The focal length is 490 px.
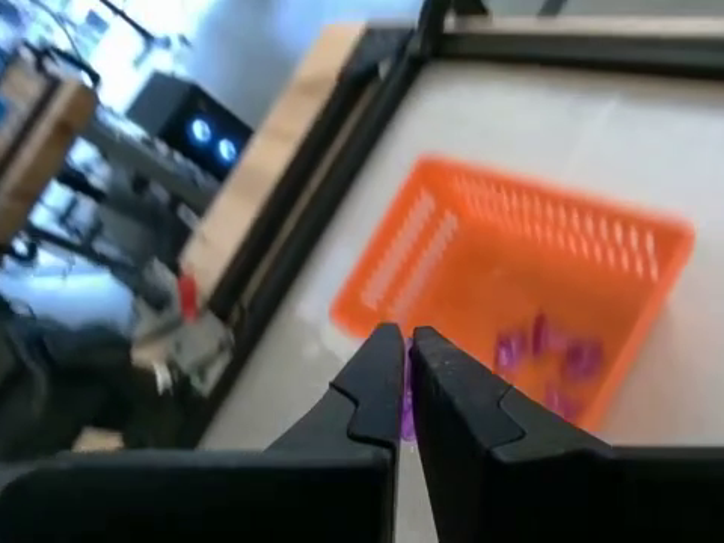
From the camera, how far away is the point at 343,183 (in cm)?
40.1

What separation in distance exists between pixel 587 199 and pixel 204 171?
5.602ft

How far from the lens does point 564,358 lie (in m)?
0.25

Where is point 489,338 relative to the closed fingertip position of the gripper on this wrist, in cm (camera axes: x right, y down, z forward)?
(6.1, 2.0, 17.3)

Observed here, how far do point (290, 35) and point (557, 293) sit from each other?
2359mm

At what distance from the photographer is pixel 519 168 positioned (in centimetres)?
31.9

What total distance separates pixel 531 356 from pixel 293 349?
0.19 m

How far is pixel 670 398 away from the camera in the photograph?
22.1 cm

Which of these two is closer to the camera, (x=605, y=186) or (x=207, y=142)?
(x=605, y=186)

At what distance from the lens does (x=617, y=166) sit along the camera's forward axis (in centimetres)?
27.8

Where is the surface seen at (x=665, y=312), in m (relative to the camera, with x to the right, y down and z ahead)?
(0.147, 0.020, 0.235)

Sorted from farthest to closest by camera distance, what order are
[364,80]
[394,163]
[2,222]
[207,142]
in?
[207,142] > [2,222] > [364,80] > [394,163]

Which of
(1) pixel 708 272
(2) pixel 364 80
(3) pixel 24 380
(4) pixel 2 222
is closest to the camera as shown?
(1) pixel 708 272

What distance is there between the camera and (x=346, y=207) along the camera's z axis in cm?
40.5

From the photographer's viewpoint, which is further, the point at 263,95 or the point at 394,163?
the point at 263,95

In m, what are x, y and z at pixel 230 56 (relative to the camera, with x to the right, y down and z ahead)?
(-0.708, -1.154, 2.634)

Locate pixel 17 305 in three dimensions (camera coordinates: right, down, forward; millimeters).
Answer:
(-257, 25, 366)

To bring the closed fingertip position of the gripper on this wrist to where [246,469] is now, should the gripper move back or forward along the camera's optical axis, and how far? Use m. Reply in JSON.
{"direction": "back", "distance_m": 0.075}

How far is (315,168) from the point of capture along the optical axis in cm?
43.4

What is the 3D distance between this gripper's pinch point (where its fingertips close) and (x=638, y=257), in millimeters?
170

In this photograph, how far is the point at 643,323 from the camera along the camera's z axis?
188 mm

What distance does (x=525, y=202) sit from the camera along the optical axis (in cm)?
25.7

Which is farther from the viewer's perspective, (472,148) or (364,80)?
(364,80)

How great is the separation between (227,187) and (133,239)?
1.95m

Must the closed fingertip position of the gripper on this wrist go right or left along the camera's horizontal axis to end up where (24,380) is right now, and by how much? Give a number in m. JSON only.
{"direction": "left", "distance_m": 0.221}

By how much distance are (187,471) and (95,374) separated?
1.158 feet

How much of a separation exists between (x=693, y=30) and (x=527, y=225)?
14.2cm
